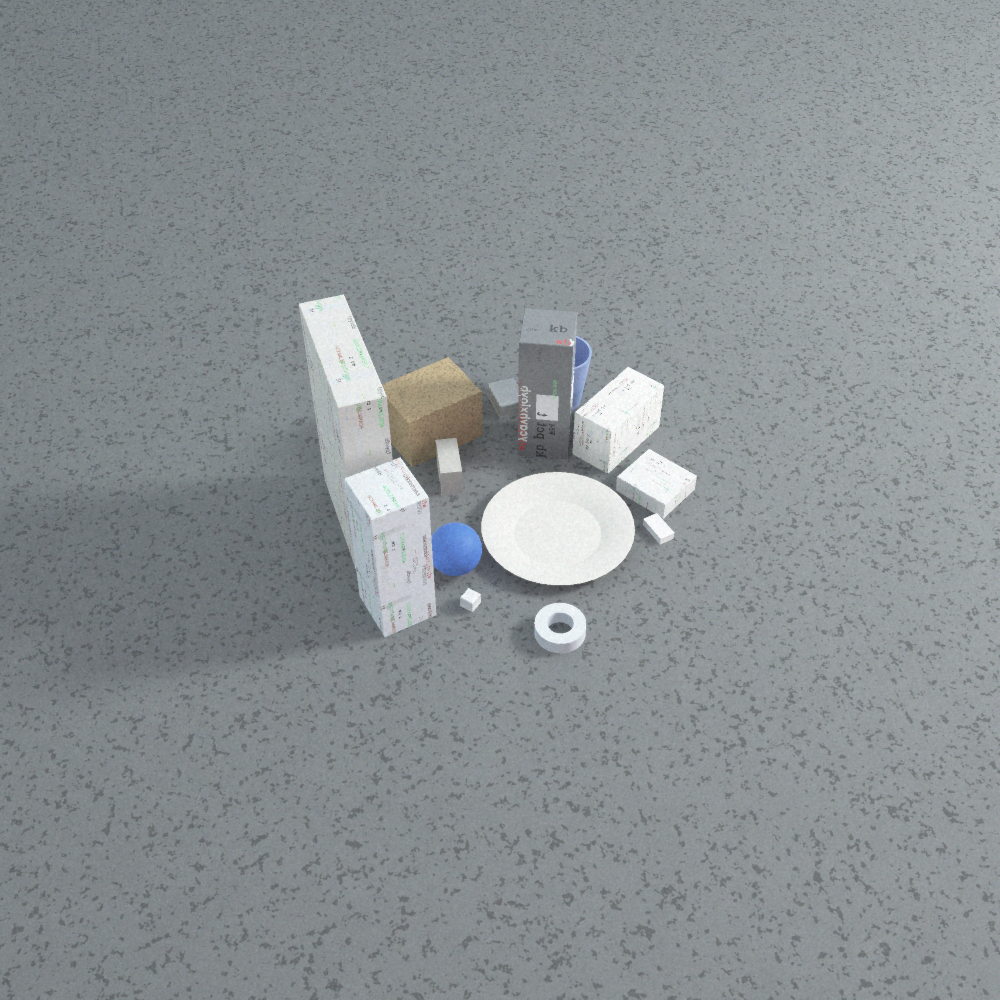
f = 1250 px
Prompt: Quick one: depth of the box located at <392, 545>?
Response: 1.39 m

Prompt: I want to know how far the cube located at <470, 600> is from the camera.
Response: 1.51 m

Prompt: Is it the case that the surface at <504, 506> is closer to the camera than the surface at <296, 297>? Return a boolean.
Response: true

Prompt: What is the distance between the camera and the surface at <470, 592>?
Response: 1.52 m

